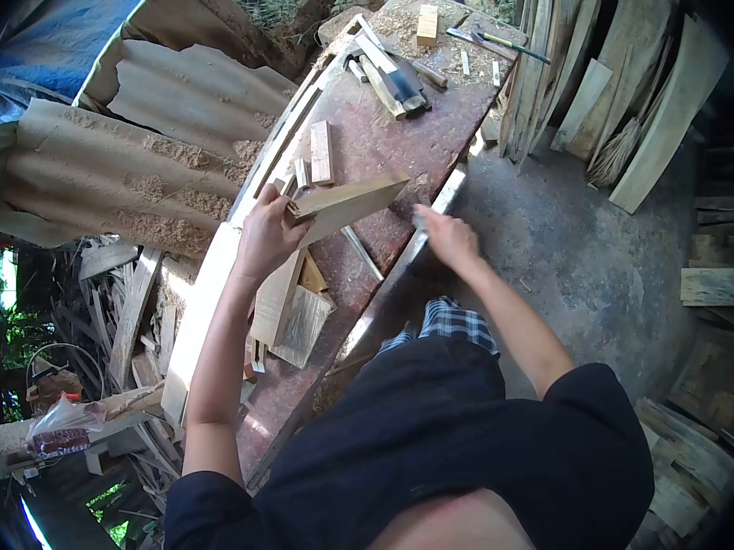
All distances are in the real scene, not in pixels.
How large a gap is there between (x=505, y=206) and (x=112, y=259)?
10.295 feet

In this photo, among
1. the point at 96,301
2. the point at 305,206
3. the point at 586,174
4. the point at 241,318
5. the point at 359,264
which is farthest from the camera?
the point at 96,301

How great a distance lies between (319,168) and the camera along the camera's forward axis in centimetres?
67.9

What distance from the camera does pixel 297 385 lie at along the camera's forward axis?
29.59 inches

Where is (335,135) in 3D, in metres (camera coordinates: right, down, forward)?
(-0.085, -0.385, 0.706)

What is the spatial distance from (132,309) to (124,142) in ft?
4.319

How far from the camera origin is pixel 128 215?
0.890 metres

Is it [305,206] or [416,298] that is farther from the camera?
[416,298]

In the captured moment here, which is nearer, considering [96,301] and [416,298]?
[416,298]

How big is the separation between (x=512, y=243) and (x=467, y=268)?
94.0cm

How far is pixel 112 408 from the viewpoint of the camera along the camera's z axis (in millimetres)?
687

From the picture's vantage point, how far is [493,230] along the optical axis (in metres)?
1.207

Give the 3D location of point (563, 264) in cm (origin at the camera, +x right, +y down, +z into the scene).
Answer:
(94.3, -5.5, 111.1)

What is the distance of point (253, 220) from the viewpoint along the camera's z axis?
335 mm

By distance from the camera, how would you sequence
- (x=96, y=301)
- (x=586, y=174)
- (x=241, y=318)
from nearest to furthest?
(x=241, y=318) → (x=586, y=174) → (x=96, y=301)

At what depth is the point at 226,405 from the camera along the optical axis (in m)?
0.295

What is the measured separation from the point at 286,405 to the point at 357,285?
1.405 ft

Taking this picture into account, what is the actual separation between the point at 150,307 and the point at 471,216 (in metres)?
2.106

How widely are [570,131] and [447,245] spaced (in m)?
1.195

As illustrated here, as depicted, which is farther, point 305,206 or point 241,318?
point 305,206

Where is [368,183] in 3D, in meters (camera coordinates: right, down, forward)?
(0.004, -0.171, 0.508)

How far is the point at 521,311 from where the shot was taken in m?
0.357

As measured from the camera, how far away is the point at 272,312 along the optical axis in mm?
648
